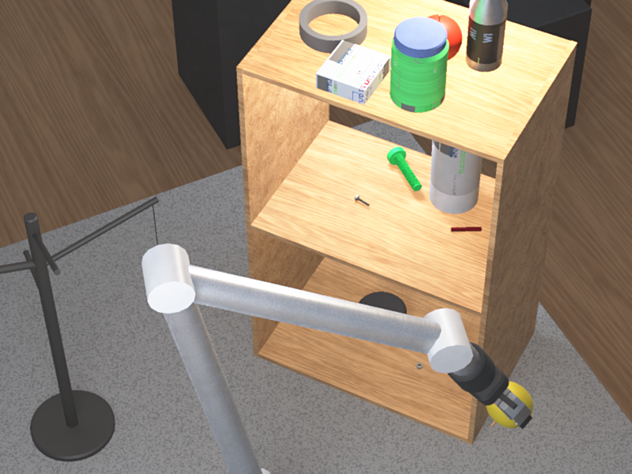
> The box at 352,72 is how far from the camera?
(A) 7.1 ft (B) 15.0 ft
A
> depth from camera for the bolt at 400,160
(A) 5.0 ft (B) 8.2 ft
B
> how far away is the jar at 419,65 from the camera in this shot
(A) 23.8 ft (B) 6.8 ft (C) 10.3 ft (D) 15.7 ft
B
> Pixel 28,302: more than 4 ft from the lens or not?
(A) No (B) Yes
B
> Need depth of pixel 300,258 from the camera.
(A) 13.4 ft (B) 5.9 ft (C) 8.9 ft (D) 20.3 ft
C
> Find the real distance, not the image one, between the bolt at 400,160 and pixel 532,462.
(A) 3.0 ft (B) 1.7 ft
B
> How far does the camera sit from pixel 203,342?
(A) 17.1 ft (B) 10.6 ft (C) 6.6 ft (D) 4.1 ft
C
